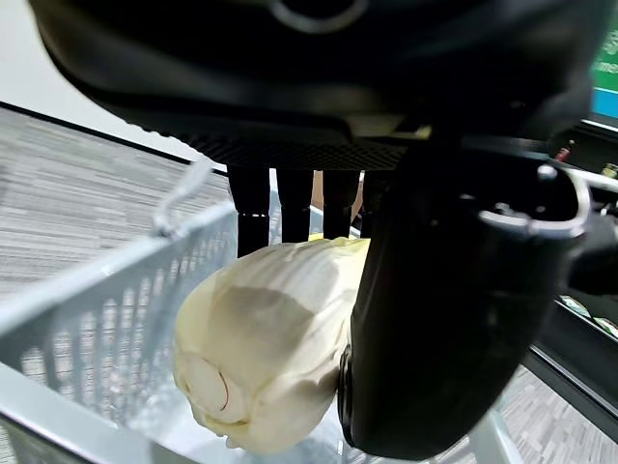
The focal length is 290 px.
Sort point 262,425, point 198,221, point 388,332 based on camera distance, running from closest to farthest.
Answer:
point 388,332
point 262,425
point 198,221

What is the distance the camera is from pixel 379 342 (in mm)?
64

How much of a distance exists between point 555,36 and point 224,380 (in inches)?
4.35

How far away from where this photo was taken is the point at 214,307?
98 millimetres

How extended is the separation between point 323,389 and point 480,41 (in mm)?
94

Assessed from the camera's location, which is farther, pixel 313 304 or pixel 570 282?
pixel 570 282

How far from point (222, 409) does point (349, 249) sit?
0.08 metres

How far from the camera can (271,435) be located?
0.10 m

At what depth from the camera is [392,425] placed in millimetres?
72

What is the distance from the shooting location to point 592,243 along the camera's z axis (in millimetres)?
114

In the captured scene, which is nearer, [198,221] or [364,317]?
[364,317]

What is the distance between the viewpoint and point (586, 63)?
4.6cm

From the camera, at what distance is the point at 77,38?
0.04 meters

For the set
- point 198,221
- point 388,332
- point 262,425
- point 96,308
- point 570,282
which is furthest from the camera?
point 198,221

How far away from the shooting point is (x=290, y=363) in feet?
0.30

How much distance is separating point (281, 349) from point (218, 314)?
0.95 inches

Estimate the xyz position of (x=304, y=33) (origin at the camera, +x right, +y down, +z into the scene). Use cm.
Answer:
(-0.3, -3.1, 4.2)

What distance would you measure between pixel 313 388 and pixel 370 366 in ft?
0.11

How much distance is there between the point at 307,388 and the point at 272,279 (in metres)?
0.04

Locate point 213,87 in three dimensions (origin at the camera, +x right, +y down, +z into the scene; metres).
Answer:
(-0.019, -0.027, 0.051)

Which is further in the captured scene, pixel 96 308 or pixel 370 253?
pixel 96 308

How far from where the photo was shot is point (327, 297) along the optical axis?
0.348 ft

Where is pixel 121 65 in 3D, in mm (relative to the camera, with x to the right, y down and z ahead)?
(-33, -30, 48)
